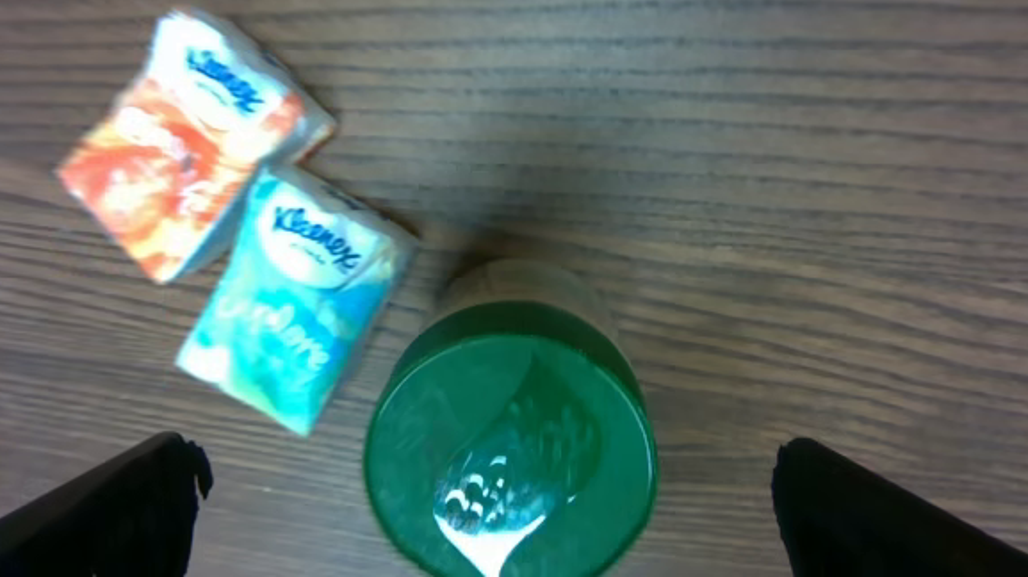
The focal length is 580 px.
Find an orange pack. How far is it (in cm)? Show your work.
Location: (212, 116)
Endpoints: (107, 228), (264, 55)
Apparent span = √((264 - 107)² + (228 - 55)²) = 234 px
Physical span ≈ 7.5 cm
Depth = focal length × physical span / apparent span = 580 × 7.5 / 234 = 18.6 cm
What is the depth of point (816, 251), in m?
0.196
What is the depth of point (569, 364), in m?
0.118
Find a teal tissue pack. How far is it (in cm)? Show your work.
Location: (319, 257)
Endpoints: (233, 396), (347, 194)
Apparent span = √((347 - 233)² + (396 - 194)²) = 232 px
Physical span ≈ 7.6 cm
Depth = focal length × physical span / apparent span = 580 × 7.6 / 232 = 19.0 cm
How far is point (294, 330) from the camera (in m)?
0.179
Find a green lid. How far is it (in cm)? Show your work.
Location: (514, 463)
Endpoints: (367, 438), (652, 438)
Apparent span = 652 - 367 = 285 px
Physical span ≈ 6.0 cm
Depth = focal length × physical span / apparent span = 580 × 6.0 / 285 = 12.2 cm
